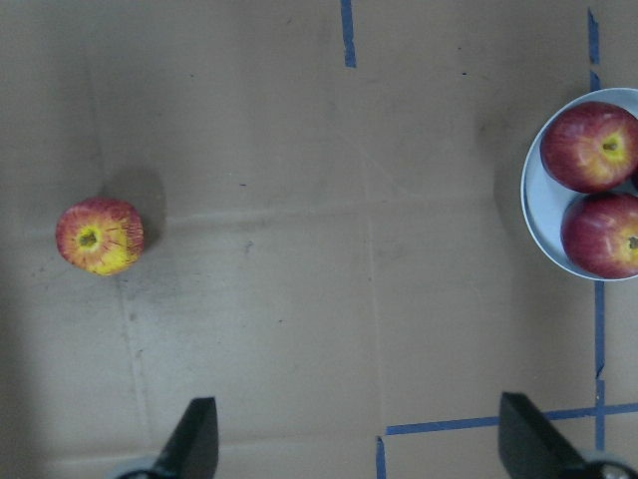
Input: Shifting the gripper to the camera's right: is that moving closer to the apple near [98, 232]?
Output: no
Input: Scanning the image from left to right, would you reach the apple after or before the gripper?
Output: before
